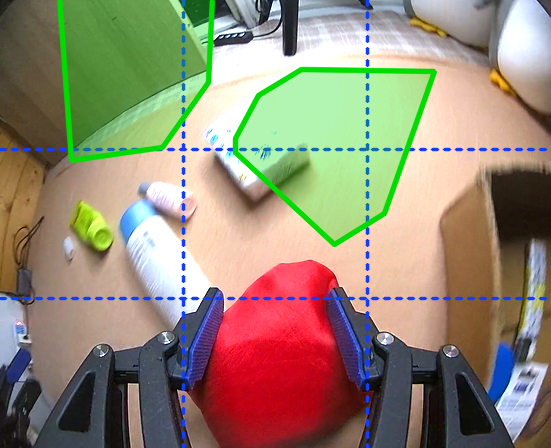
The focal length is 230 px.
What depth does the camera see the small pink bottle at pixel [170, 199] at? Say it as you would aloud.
Seven inches.
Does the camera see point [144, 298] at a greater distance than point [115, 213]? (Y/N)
N.
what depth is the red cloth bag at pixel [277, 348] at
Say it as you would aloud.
Four inches.
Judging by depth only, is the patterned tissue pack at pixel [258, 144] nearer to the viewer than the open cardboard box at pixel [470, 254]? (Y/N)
N.
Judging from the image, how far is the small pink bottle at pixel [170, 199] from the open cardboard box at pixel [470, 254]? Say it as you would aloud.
Eight inches.
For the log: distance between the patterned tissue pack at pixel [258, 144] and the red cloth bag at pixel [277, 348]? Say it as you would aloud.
Five inches.
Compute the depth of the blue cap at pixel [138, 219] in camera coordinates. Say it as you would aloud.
Seven inches.
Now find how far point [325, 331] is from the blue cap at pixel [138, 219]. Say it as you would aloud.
Seven inches.
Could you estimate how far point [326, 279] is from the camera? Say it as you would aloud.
Five inches.
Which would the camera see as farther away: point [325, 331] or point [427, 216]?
Point [427, 216].
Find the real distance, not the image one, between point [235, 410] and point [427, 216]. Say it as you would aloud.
Six inches.
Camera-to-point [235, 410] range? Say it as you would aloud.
Three inches.
